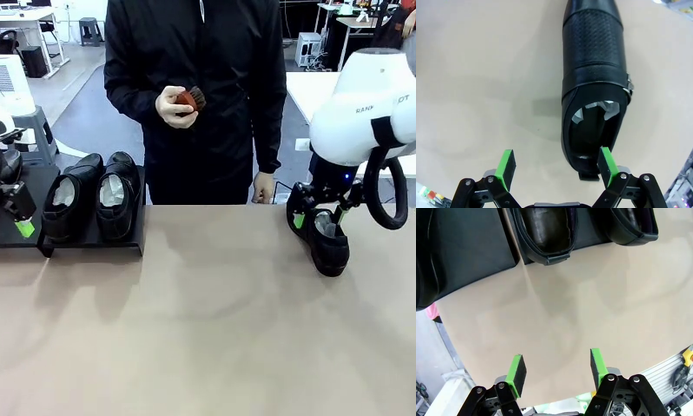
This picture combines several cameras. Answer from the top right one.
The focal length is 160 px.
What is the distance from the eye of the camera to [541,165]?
0.952ft

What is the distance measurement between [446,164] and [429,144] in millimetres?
68

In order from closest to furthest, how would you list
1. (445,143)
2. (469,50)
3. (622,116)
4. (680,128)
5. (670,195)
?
(622,116)
(469,50)
(680,128)
(445,143)
(670,195)

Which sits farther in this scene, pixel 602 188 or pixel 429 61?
pixel 602 188

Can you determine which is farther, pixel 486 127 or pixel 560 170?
pixel 560 170

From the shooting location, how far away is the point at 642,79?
0.23m

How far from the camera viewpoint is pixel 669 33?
19.5cm

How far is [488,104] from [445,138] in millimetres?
152

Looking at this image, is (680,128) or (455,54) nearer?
(455,54)

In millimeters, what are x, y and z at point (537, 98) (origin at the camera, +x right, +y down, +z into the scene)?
(-25, -13, 245)

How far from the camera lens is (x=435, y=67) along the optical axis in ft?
0.76

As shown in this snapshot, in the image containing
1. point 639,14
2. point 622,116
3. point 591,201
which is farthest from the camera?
point 591,201

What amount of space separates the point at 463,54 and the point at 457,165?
25.6 centimetres

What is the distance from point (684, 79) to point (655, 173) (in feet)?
0.72

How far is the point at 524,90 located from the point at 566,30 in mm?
112

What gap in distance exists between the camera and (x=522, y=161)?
0.29m

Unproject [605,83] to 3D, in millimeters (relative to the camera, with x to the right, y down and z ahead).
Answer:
(49, -23, 144)

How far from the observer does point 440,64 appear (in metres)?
0.23

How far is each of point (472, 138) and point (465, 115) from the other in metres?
0.05

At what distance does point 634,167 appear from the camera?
0.29 meters

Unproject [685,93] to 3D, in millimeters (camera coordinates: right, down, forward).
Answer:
(254, -26, 228)

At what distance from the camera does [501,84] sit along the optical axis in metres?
0.24

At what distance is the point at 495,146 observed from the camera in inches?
11.06
